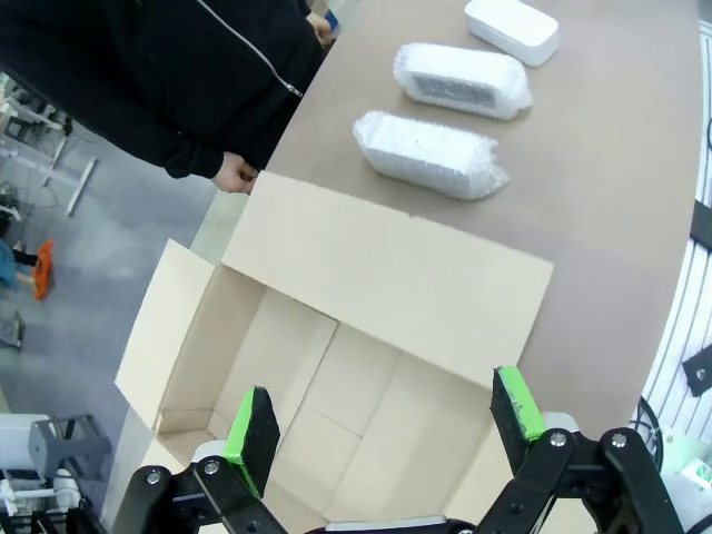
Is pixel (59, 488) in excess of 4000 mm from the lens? no
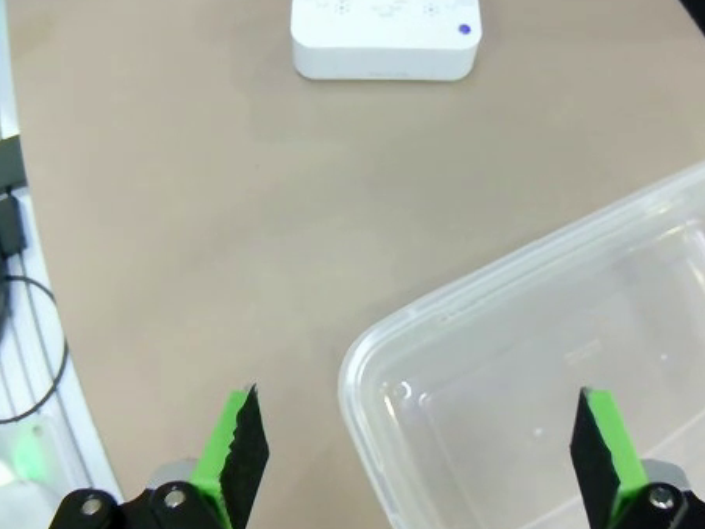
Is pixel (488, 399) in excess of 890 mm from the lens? no
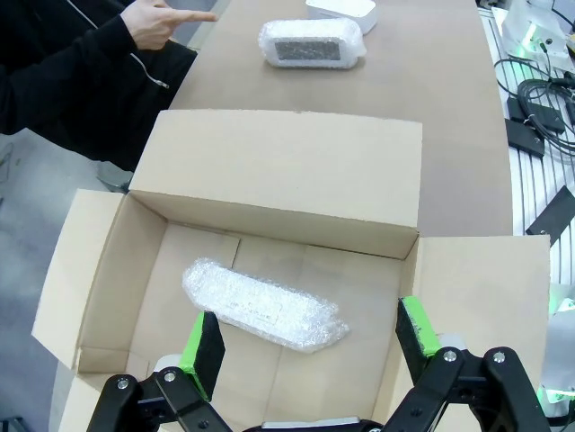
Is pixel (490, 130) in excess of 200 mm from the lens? yes
